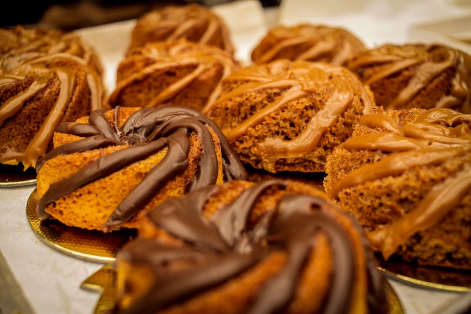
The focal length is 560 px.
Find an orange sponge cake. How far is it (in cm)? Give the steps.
Location: (129, 164)
Endpoints: (37, 188), (226, 141)
Size in the image = √((226 − 37)² + (188 − 141)²) = 195 px
Physical size ≈ 9.2 cm
Depth = focal length × physical size ÷ size in the image = 560 × 9.2 ÷ 195 = 26.4 cm
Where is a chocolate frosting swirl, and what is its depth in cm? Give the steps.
Location: (246, 250)
Endpoints: (123, 248), (368, 252)
Size in the image = √((368 − 123)² + (252 − 248)²) = 245 px
Physical size ≈ 8.9 cm
Depth = focal length × physical size ÷ size in the image = 560 × 8.9 ÷ 245 = 20.3 cm
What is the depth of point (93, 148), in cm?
26.3
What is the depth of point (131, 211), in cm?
25.4
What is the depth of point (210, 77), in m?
0.35
